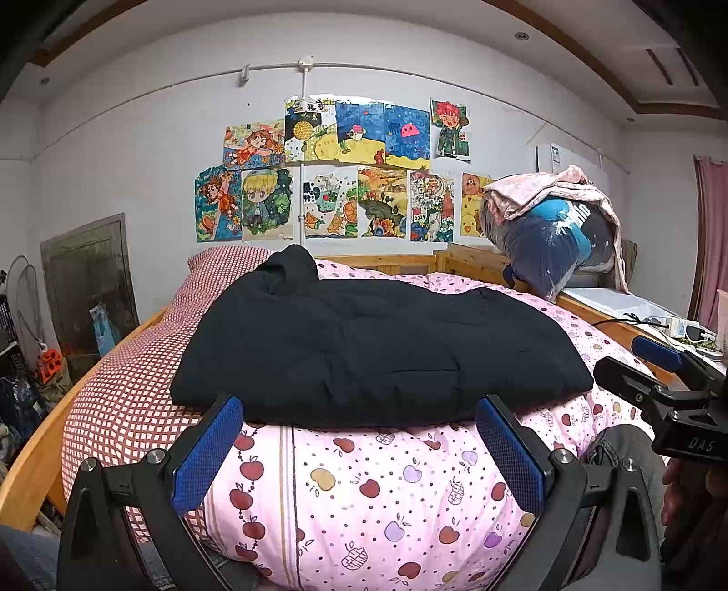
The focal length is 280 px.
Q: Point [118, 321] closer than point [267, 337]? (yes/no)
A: no
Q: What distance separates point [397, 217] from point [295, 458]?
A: around 1307 millimeters
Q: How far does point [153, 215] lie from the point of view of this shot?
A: around 1076 millimeters
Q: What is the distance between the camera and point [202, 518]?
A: around 145 millimeters
